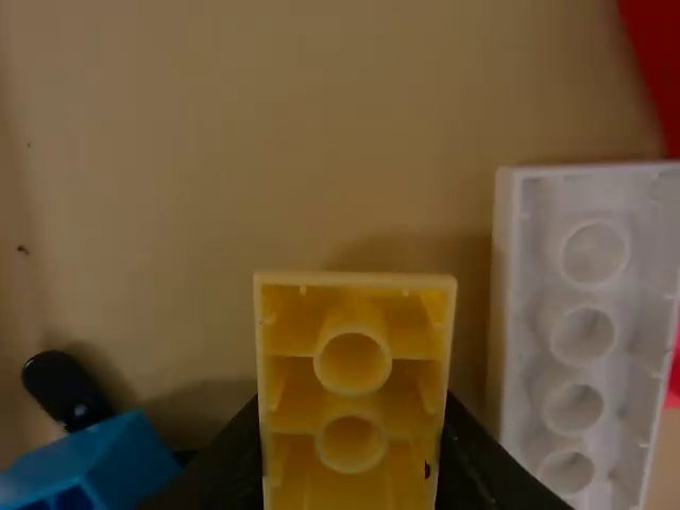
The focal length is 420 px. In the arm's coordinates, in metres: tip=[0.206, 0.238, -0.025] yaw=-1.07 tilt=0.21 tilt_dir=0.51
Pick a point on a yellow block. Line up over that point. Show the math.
Yellow block: at (353, 396)
Where the gripper would land: (351, 409)
Offset right in the image ≈ 0.000 m
Offset up in the image ≈ 0.015 m
Image right, in the arm's axes = (cos(yaw), sin(yaw)) = (cos(-1.07), sin(-1.07)) = (0.480, -0.877)
Image up, in the arm's axes = (-sin(yaw), cos(yaw)) = (0.877, 0.480)
Move = offset right · image right + offset up · image up = 0.000 · (0.480, -0.877) + 0.015 · (0.877, 0.480) = (0.013, 0.007) m
Goal = tip + move = (0.206, 0.238) + (0.013, 0.007) = (0.219, 0.245) m
Distance to move = √(0.013² + 0.007²) = 0.015 m
Lined up before moving (within 0.02 m)? 0.015 < 0.02, so yes
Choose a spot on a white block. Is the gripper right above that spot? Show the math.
White block: at (579, 344)
Where the gripper would land: (351, 409)
Offset right in the image ≈ 0.046 m
Offset up in the image ≈ 0.018 m
Image right, in the arm's axes = (cos(yaw), sin(yaw)) = (cos(-1.07), sin(-1.07)) = (0.480, -0.877)
Image up, in the arm's axes = (-sin(yaw), cos(yaw)) = (0.877, 0.480)
Move = offset right · image right + offset up · image up = 0.046 · (0.480, -0.877) + 0.018 · (0.877, 0.480) = (0.038, -0.032) m
Goal = tip + move = (0.206, 0.238) + (0.038, -0.032) = (0.244, 0.206) m
Distance to move = √(0.038² + (-0.032)²) = 0.050 m
Lined up (within 0.02 m)? 0.050 ≥ 0.02, so no
